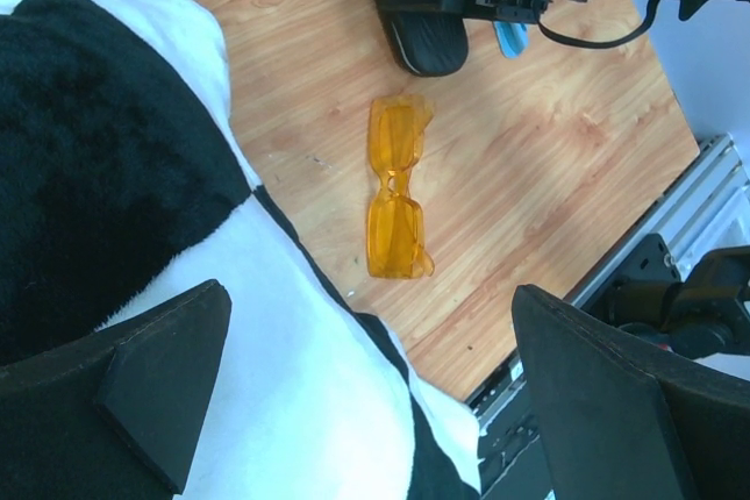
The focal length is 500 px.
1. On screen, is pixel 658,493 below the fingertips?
Yes.
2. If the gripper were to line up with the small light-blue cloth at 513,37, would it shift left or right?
Right.
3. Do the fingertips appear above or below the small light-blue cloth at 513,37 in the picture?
The fingertips appear below the small light-blue cloth at 513,37 in the picture.
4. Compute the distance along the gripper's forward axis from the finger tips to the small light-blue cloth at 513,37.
0.362 metres in the pointing direction.
